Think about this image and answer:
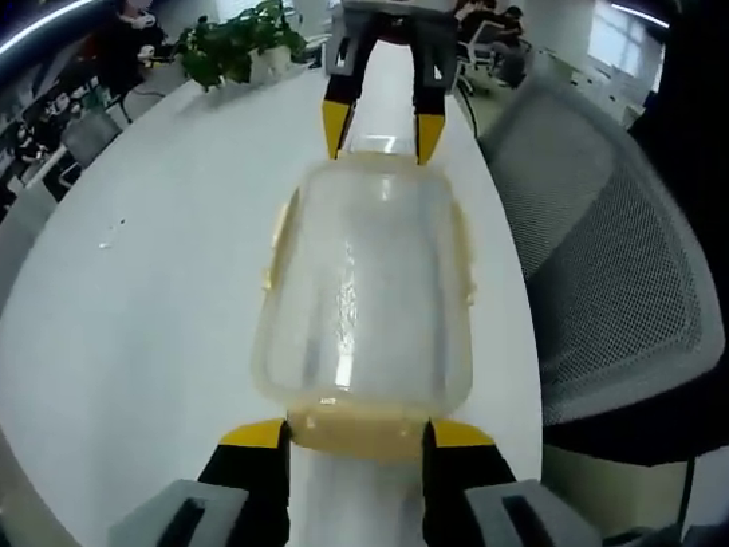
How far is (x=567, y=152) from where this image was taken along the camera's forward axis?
0.26 m

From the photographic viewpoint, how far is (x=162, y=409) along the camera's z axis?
19.6cm

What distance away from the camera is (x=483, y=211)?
0.32 m

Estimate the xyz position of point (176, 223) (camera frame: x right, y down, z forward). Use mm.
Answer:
(-269, -76, 338)

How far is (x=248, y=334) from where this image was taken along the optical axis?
0.24 m

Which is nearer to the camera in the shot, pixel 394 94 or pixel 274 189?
pixel 274 189

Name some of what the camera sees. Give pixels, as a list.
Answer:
- grey mesh office chair (605, 260)

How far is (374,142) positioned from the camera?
16.33 inches

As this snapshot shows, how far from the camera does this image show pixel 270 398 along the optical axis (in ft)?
0.66

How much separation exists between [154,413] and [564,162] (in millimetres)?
524

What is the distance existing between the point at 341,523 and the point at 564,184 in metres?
0.40

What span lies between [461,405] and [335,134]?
0.756 ft

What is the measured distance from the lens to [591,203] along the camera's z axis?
218mm

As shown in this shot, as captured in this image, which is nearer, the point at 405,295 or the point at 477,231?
the point at 405,295

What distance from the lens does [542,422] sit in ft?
0.64

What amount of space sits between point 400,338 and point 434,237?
3.11 inches

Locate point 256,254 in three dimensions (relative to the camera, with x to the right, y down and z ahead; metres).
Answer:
(-0.117, -0.022, 0.294)

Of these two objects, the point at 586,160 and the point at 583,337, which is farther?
the point at 586,160
